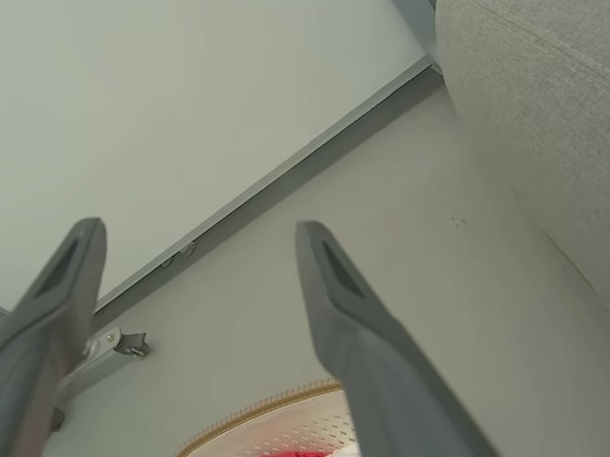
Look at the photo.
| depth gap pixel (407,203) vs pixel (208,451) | 22.7 cm |
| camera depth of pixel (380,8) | 72.1 cm |
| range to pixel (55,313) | 7.7 cm |
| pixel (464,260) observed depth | 64.6 cm |
